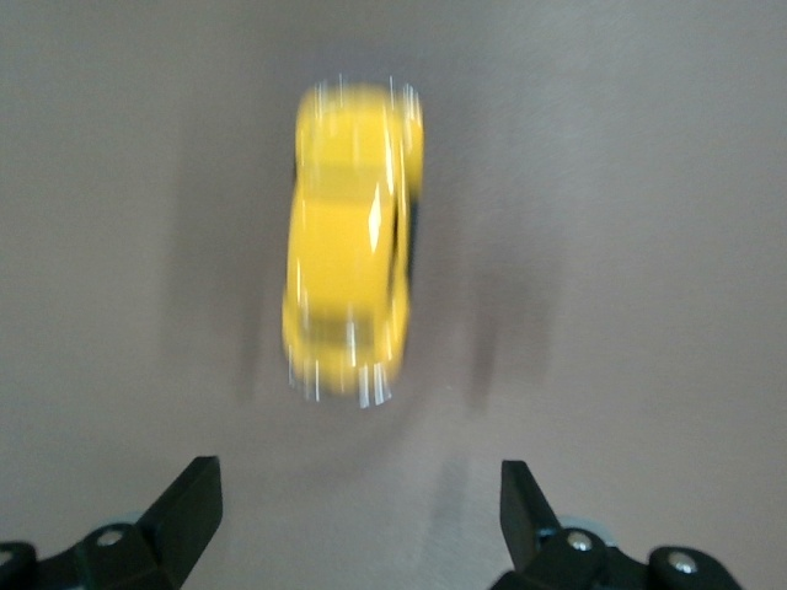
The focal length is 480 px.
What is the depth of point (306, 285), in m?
0.143
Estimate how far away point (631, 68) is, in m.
0.182
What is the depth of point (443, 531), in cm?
19.1
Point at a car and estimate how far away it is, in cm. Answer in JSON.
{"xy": [352, 293], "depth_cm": 14.3}
